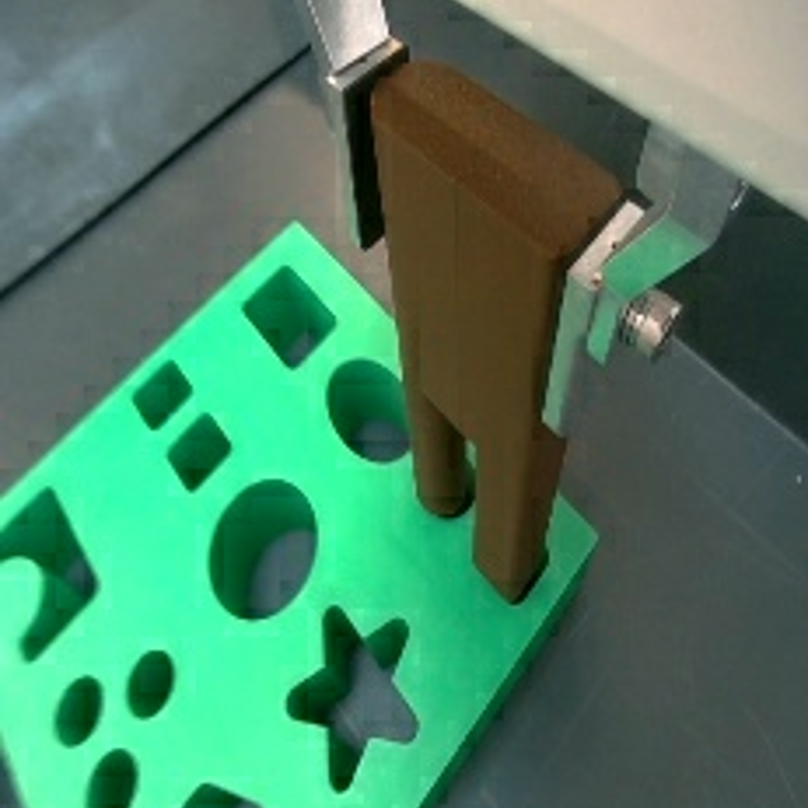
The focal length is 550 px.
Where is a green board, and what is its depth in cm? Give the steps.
Pixel: (152, 694)
Edge pixels: (73, 435), (424, 806)
Apparent size = sqrt((424 - 73)^2 + (806 - 435)^2) = 511 px
True size: about 23.4 cm
Distance = focal length * true size / apparent size = 550 * 23.4 / 511 = 25.2 cm
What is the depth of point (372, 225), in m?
0.161
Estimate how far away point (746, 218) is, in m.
0.279
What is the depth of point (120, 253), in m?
0.417
